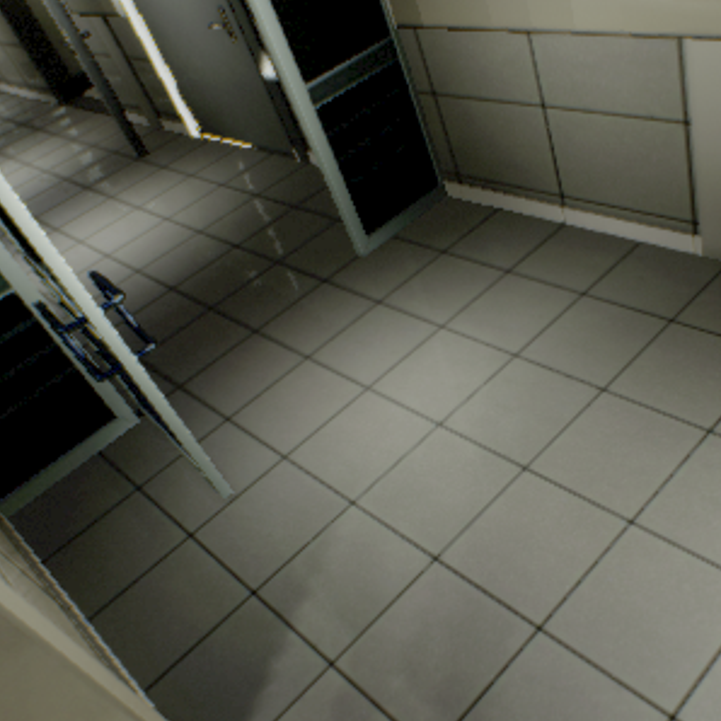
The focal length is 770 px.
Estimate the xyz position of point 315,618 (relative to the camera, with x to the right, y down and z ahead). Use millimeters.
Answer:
(-142, 916, 2733)

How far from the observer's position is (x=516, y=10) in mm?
3549

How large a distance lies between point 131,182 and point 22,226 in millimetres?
4521

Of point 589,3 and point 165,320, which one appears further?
point 165,320

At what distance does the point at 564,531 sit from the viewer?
2602 mm

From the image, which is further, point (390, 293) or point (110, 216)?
point (110, 216)

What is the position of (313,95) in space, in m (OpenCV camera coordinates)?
(-0.20, -1.34, 4.20)

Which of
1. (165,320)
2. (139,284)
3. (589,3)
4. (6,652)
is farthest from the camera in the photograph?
(139,284)

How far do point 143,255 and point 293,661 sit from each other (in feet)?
12.3

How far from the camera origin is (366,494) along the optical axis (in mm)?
3116

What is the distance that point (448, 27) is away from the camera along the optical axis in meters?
3.97

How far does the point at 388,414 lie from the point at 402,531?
69 cm

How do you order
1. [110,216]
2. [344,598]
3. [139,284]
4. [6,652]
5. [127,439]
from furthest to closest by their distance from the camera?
[110,216] > [139,284] > [127,439] > [344,598] > [6,652]

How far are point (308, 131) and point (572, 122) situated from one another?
1.37m

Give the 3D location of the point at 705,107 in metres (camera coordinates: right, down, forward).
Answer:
(1.42, -1.03, 3.06)

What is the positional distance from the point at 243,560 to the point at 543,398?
1368 mm

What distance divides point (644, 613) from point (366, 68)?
323cm

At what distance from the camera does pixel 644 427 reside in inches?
111

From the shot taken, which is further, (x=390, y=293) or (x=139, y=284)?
(x=139, y=284)

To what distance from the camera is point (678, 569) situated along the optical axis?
2310 mm

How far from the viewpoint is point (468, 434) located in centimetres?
317

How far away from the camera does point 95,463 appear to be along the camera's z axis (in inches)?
157

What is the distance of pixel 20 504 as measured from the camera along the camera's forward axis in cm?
390
